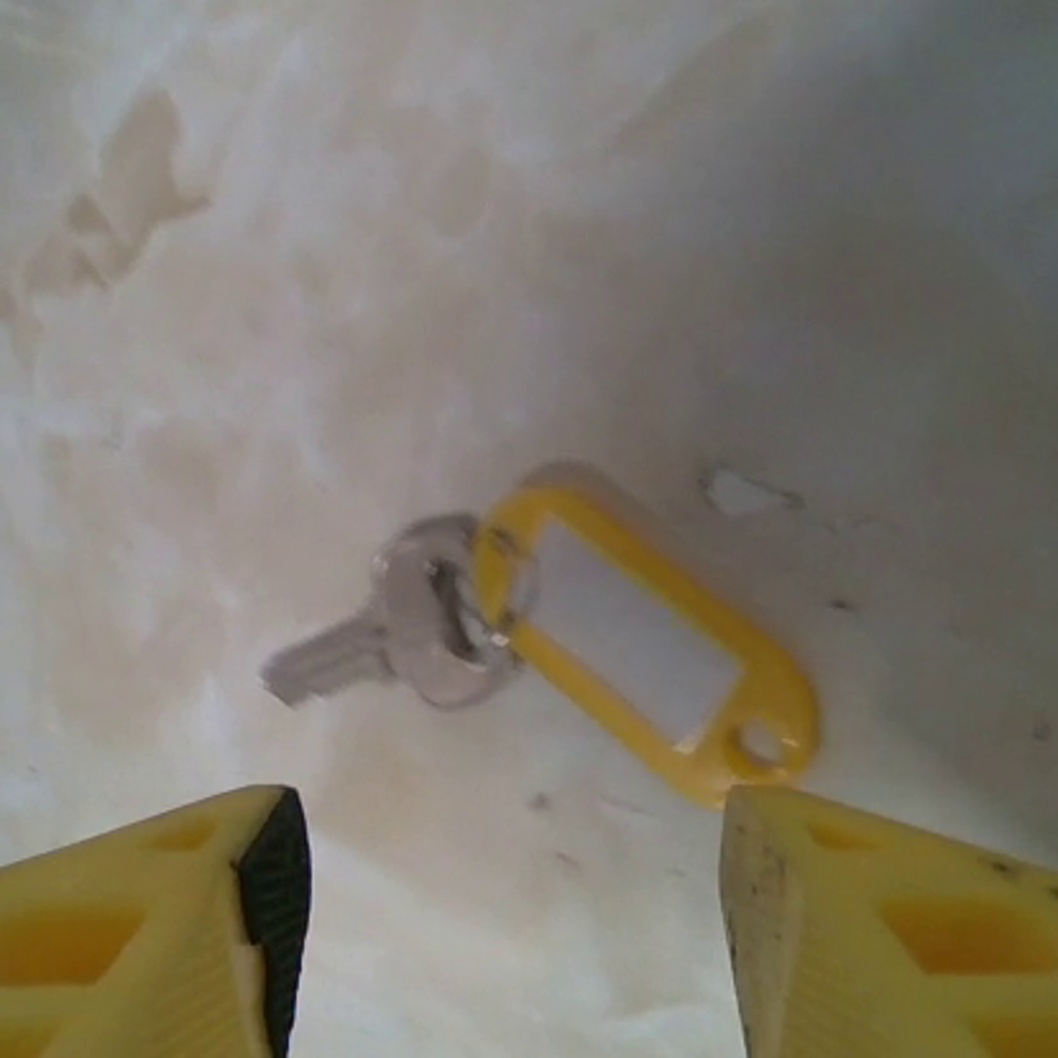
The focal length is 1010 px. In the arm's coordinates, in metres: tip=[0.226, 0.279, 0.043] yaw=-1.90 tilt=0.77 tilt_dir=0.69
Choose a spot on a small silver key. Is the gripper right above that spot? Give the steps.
Small silver key: pixel (379, 635)
Where the gripper would land: (678, 743)
Gap right in the image: about -0.050 m
Gap up in the image: about 0.004 m
Image right, in the arm's axes = (cos(yaw), sin(yaw)) = (cos(-1.90), sin(-1.90)) = (-0.323, -0.946)
Image up, in the arm's axes = (-sin(yaw), cos(yaw)) = (0.946, -0.323)
Move = gap right * image right + gap up * image up = -0.050 * (-0.323, -0.946) + 0.004 * (0.946, -0.323) = (0.020, 0.046) m
Goal = tip + move = (0.226, 0.279) + (0.020, 0.046) = (0.246, 0.325) m
Length of the move = sqrt(0.020^2 + 0.046^2) = 0.050 m
Lined up (within 0.02 m)? 0.050 >= 0.02, so no
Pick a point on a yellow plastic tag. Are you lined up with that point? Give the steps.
Yellow plastic tag: pixel (640, 640)
Where the gripper would land: (678, 743)
Gap right in the image: about -0.005 m
Gap up in the image: about 0.011 m
Image right, in the arm's axes = (cos(yaw), sin(yaw)) = (cos(-1.90), sin(-1.90)) = (-0.323, -0.946)
Image up, in the arm's axes = (-sin(yaw), cos(yaw)) = (0.946, -0.323)
Move = gap right * image right + gap up * image up = -0.005 * (-0.323, -0.946) + 0.011 * (0.946, -0.323) = (0.012, 0.001) m
Goal = tip + move = (0.226, 0.279) + (0.012, 0.001) = (0.238, 0.280) m
Length of the move = sqrt(0.012^2 + 0.001^2) = 0.012 m
Lined up (within 0.02 m)? 0.012 < 0.02, so yes
